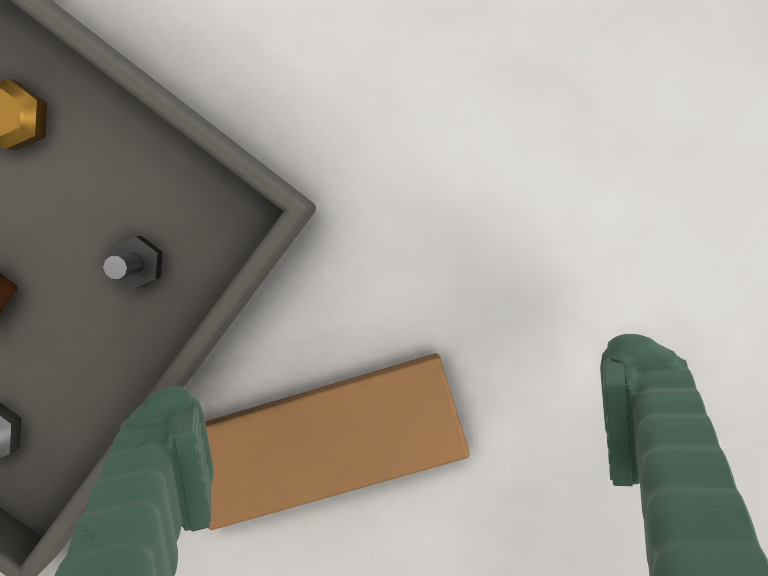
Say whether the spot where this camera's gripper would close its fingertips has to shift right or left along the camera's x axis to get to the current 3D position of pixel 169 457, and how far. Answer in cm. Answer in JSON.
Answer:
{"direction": "left", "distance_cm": 7.1}

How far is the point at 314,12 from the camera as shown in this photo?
0.27 m

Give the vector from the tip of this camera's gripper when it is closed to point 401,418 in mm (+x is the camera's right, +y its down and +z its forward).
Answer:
(1, 14, 57)

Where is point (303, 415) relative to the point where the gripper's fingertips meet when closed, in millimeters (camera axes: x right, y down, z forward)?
(-44, 13, 58)

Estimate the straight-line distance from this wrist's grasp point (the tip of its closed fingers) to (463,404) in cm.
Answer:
7.5

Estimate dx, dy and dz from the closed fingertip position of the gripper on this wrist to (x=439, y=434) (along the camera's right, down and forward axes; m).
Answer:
(0.019, 0.021, 0.057)

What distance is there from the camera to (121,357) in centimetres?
29.3

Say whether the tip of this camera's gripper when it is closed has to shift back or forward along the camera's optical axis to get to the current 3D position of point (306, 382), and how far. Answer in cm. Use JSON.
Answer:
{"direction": "forward", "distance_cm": 6.8}

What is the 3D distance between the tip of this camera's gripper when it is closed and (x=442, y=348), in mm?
69

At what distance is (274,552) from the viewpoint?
1.020ft

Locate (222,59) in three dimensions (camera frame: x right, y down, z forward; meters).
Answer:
(-0.072, -0.101, 0.277)

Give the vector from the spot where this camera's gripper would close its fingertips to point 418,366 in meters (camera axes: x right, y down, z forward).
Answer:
(0.009, -0.010, 0.053)

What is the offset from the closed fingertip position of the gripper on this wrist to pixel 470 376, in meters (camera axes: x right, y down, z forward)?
(0.034, -0.004, 0.065)

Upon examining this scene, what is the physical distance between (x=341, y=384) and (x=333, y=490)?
1.99 inches

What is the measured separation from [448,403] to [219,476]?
11.3 cm

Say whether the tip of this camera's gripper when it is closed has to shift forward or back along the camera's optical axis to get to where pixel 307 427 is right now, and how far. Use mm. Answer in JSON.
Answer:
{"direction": "forward", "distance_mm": 59}

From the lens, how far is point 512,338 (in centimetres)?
29.1

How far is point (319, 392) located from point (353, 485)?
4.7 centimetres

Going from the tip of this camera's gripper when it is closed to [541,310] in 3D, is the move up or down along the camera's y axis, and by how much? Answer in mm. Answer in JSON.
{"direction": "up", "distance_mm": 35}

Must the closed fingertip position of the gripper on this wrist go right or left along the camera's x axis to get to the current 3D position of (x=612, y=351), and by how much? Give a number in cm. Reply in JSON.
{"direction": "right", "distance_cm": 7.0}
